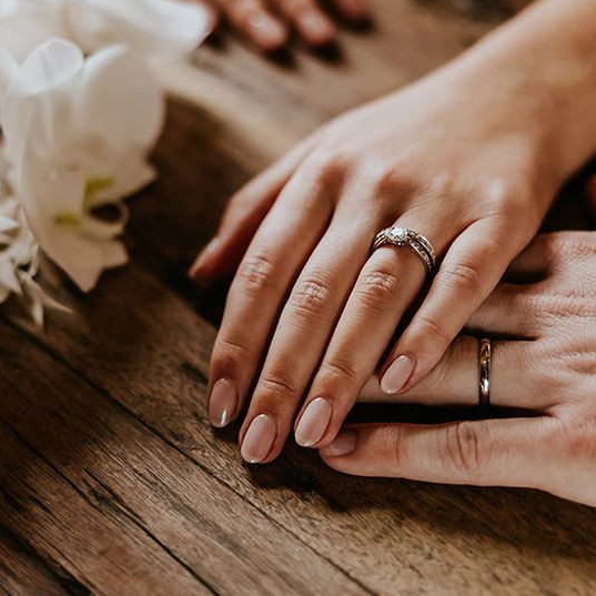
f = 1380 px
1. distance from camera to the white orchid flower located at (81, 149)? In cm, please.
The estimated depth of the white orchid flower located at (81, 149) from the camera is 44.1 cm.
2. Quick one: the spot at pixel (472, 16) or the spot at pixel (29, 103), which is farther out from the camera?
When the spot at pixel (29, 103) and the spot at pixel (472, 16) are compared by camera distance, the farther is the spot at pixel (472, 16).
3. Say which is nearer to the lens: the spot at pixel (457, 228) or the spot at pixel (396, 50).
The spot at pixel (457, 228) and the spot at pixel (396, 50) differ in depth, and the closer of them is the spot at pixel (457, 228).
